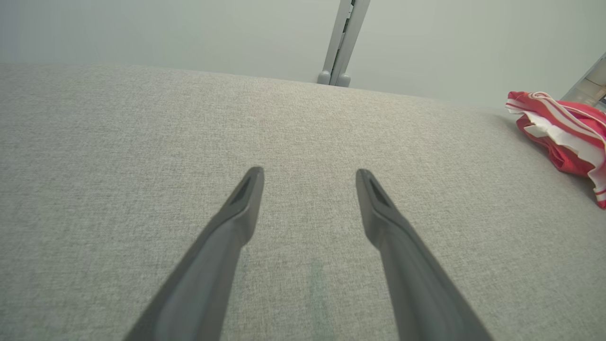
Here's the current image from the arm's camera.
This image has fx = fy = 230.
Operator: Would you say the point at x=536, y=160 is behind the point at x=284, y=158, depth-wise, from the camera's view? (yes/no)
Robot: Yes.
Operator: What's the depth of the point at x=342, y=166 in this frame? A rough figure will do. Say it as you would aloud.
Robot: Twenty-one centimetres.
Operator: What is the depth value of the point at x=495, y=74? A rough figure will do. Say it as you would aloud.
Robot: Eighty-two centimetres.
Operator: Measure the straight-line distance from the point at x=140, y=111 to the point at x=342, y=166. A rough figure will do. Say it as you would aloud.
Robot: Twenty centimetres.
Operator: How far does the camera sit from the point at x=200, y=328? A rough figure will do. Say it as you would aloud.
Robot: Five centimetres.
